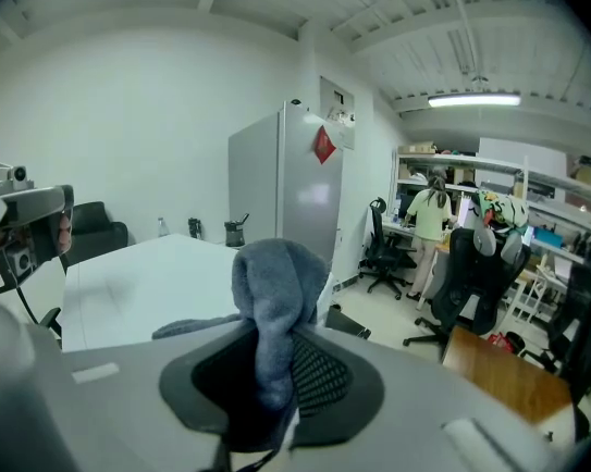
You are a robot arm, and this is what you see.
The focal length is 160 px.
In this photo, of the spot at (392,134) and the spot at (366,321), the more distant one is the spot at (392,134).
The camera is separated from the spot at (155,126) by 71 centimeters.
Relative to the camera, the spot at (288,228) sits at a depth of 75 centimeters.
In this image, the depth of the spot at (386,195) is roughly 256 centimeters.
Along the camera's viewing axis, the spot at (281,348) is 8 centimeters out.
The range from the camera to the spot at (367,272) is 223 centimeters.
The real-world distance between the spot at (367,272) and the spot at (155,126) is approximately 271 centimeters.
